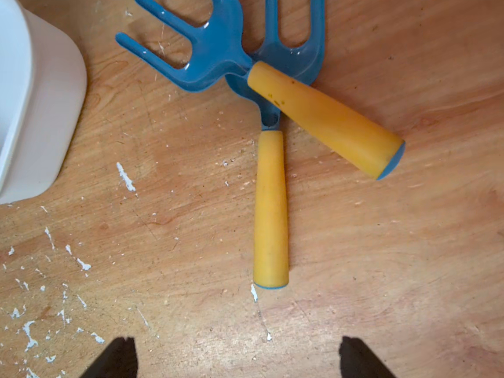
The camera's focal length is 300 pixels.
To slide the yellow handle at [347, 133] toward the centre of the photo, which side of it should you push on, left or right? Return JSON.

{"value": "right"}

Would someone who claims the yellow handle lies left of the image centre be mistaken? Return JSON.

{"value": "yes"}

